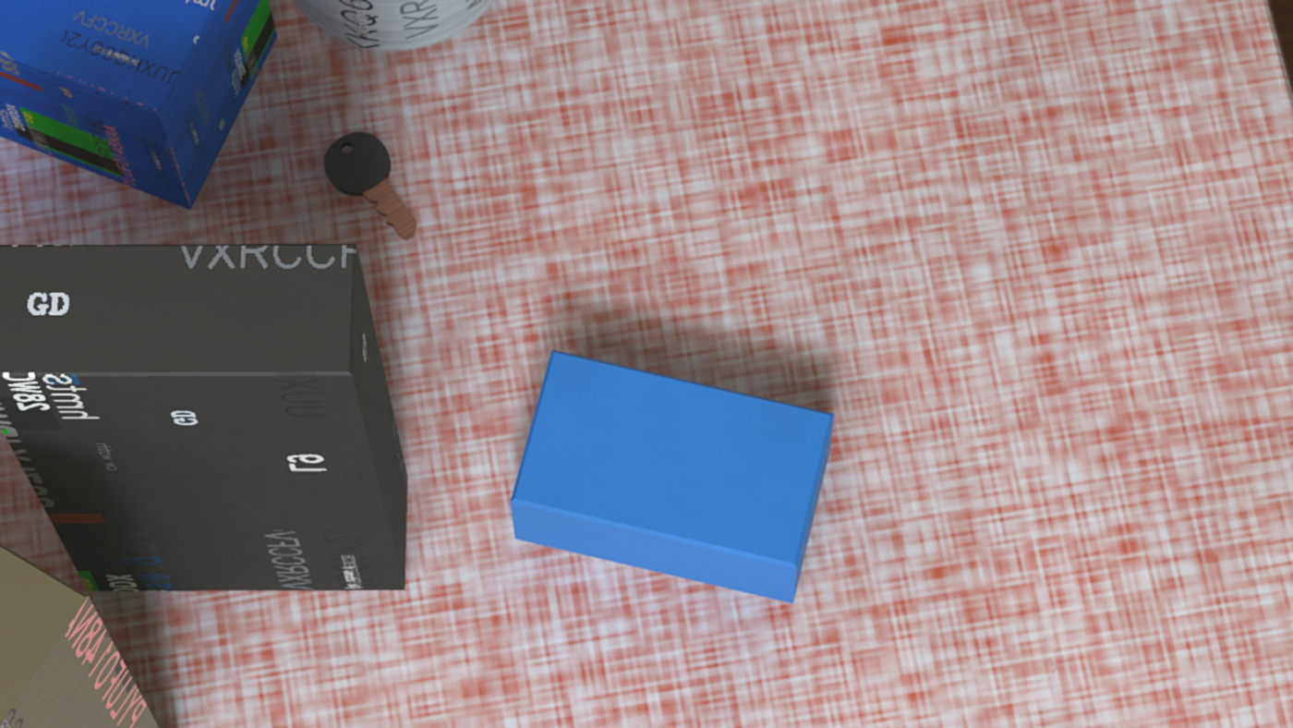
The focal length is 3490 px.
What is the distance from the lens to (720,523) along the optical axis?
1.02m

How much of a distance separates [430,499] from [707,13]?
7.27 inches

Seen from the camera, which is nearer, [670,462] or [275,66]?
[670,462]

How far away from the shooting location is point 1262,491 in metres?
1.06

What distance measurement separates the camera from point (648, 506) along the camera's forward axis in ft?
3.35

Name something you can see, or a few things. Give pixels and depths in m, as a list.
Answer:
- block (671,476): 1.025 m

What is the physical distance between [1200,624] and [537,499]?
0.665 feet

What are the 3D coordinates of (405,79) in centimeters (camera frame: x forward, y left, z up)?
(111.2, 7.7, 9.0)

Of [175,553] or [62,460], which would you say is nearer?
[62,460]

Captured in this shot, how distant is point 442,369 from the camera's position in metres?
1.08

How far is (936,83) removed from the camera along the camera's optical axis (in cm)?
111.0

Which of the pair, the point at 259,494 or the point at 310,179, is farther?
the point at 310,179

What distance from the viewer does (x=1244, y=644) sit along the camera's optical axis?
1.04 metres

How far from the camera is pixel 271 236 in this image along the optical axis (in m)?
1.09

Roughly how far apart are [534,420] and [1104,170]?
0.20 meters

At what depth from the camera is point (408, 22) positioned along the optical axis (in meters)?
1.09

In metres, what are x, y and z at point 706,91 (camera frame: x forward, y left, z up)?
(1.110, -0.019, 0.086)

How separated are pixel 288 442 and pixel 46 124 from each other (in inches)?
7.83
